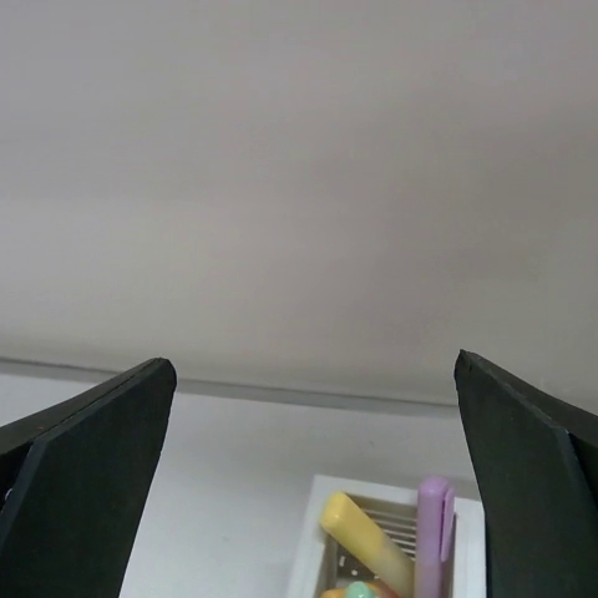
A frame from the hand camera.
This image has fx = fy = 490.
Question: If horizontal pixel positions are counted from the image's right edge, is the purple highlighter near <435, 492>'s value smaller or larger than the gripper's?
Answer: Smaller

Question: If we keep only the pixel columns to the left of the yellow highlighter near <344, 520>'s center, is the purple highlighter near <435, 492>'s center kept?
Answer: No

